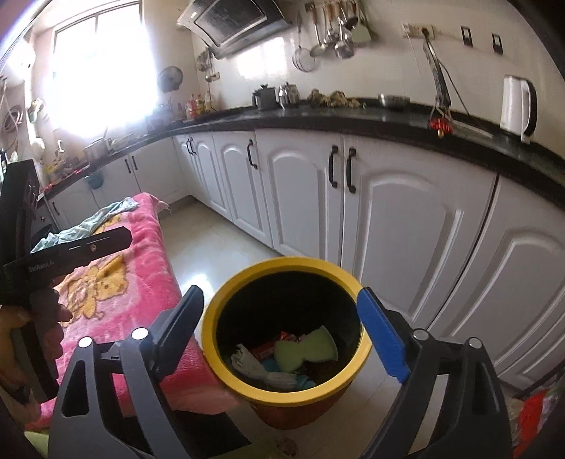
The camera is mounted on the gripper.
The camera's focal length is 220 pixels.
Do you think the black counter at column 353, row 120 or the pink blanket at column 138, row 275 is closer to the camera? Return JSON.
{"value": "pink blanket"}
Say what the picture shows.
The picture shows a gripper's view of a kitchen, with a round yellow-rimmed container holding a few items in front of white cabinets.
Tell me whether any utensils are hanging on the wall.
Yes, several utensils are hanging on the wall.
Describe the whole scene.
This is a kitchen with white cabinets under a long dark counter, with utensils hanging on the wall and a bright window at the far left. A round container with a dark inside and a yellow rim holds a few items in the middle, beside a pink patterned cloth. Black gripper fingers reach in from the bottom, and a hand holds a black device at the left.
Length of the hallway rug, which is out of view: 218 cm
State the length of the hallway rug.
218 cm
